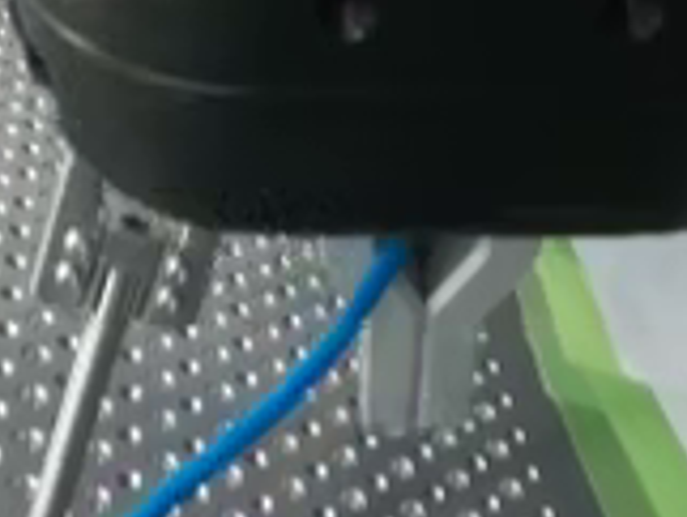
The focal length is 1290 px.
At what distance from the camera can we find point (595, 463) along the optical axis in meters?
0.461

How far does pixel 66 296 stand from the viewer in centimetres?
24.4

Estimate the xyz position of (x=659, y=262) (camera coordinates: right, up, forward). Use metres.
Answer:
(0.156, -0.002, 0.646)

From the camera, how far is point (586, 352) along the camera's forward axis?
1.734 feet

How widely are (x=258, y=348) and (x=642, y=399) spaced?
16.4 cm

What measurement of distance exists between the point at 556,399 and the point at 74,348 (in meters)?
0.186

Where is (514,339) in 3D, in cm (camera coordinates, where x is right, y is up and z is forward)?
(6.8, -3.2, 51.7)

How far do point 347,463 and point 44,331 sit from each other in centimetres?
10.6

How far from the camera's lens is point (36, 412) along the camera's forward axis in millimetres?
379

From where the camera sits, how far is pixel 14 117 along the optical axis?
0.526 metres

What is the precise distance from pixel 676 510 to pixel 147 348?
0.193m

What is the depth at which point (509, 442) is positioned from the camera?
454 mm

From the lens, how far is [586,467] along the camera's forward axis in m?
0.457

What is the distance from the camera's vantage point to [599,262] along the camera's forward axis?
0.611 meters

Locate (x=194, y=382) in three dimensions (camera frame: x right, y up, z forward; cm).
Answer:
(-4.9, -4.0, 41.8)

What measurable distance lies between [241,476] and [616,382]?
0.628 feet

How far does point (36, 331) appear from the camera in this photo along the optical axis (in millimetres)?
410
